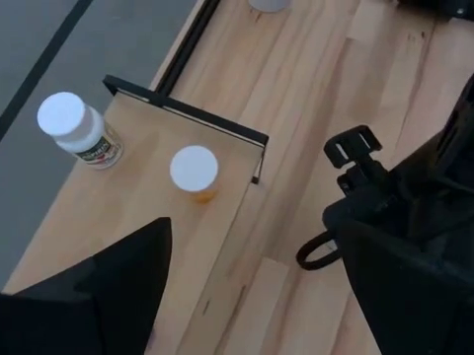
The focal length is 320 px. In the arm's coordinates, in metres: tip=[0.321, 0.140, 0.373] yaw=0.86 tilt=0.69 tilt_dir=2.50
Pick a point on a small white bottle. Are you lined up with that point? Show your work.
Small white bottle: pixel (71, 122)
Where the gripper would land if it went straight down: (255, 280)
Gap right in the image ≈ -0.163 m
Gap up in the image ≈ 0.125 m
Image right, in the arm's axes = (cos(yaw), sin(yaw)) = (cos(0.86), sin(0.86)) = (0.652, 0.758)
Image up, in the arm's axes = (-sin(yaw), cos(yaw)) = (-0.758, 0.652)
Move = gap right * image right + gap up * image up = -0.163 * (0.652, 0.758) + 0.125 * (-0.758, 0.652) = (-0.201, -0.042) m
Goal = tip + move = (0.321, 0.140) + (-0.201, -0.042) = (0.120, 0.098) m
Distance to move = sqrt((-0.201)^2 + (-0.042)^2) = 0.205 m
Lined up (within 0.02 m)? 0.205 >= 0.02, so no
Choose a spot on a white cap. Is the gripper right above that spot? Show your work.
White cap: pixel (195, 162)
Where the gripper would land if it went straight down: (255, 280)
Gap right in the image ≈ -0.056 m
Gap up in the image ≈ 0.097 m
Image right, in the arm's axes = (cos(yaw), sin(yaw)) = (cos(0.86), sin(0.86)) = (0.652, 0.758)
Image up, in the arm's axes = (-sin(yaw), cos(yaw)) = (-0.758, 0.652)
Move = gap right * image right + gap up * image up = -0.056 * (0.652, 0.758) + 0.097 * (-0.758, 0.652) = (-0.110, 0.021) m
Goal = tip + move = (0.321, 0.140) + (-0.110, 0.021) = (0.211, 0.161) m
Distance to move = sqrt((-0.110)^2 + 0.021^2) = 0.112 m
Lined up (within 0.02 m)? 0.112 >= 0.02, so no
